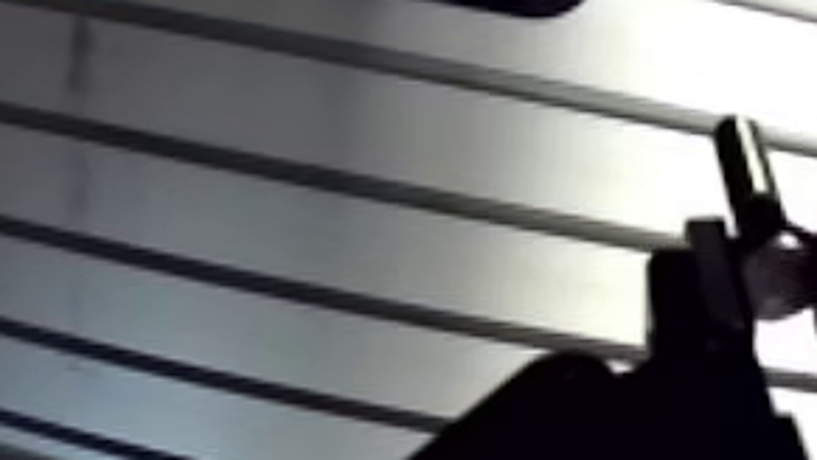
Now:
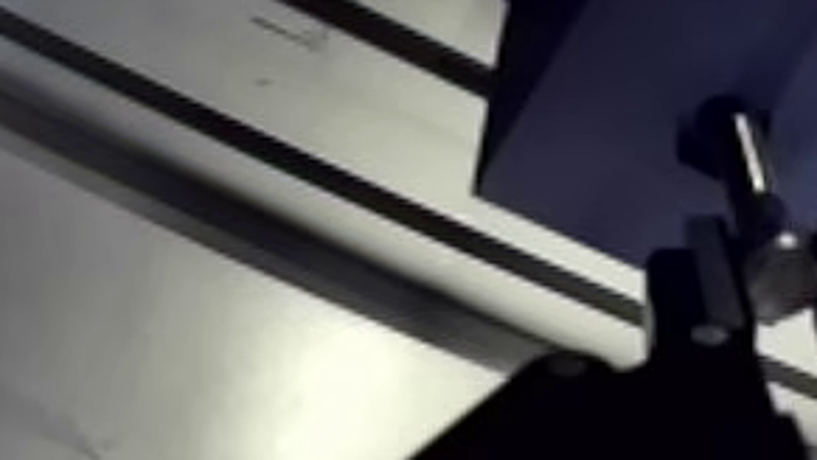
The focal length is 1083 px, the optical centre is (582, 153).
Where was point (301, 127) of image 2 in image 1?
out of view
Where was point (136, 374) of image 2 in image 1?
out of view
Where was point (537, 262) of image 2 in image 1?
out of view
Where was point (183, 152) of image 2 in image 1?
out of view
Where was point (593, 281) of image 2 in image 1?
out of view
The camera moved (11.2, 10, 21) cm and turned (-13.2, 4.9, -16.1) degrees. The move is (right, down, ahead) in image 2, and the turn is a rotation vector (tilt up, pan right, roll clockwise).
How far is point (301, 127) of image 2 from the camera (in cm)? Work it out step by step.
Match in image 1: out of view, so can't triangulate
Depth: about 29.3 cm
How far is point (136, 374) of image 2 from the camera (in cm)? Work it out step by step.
Match in image 1: out of view, so can't triangulate
Depth: about 32.9 cm
